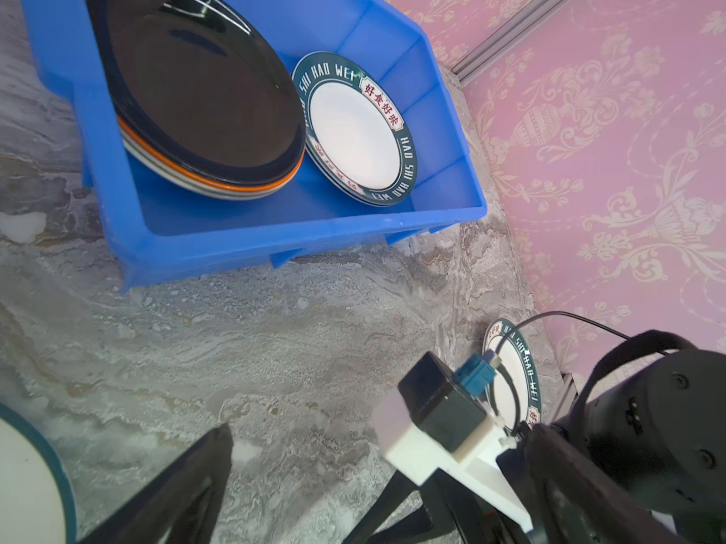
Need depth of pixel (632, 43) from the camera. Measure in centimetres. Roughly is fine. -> About 54cm from the camera.
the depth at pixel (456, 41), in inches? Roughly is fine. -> 26in from the camera.
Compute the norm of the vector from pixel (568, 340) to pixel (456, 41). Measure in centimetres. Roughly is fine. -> Straight line: 68cm.
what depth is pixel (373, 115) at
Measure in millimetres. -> The camera is 394mm from pixel (373, 115).
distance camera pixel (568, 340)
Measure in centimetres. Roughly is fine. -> Maybe 68cm.
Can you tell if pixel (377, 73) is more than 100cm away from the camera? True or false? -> false
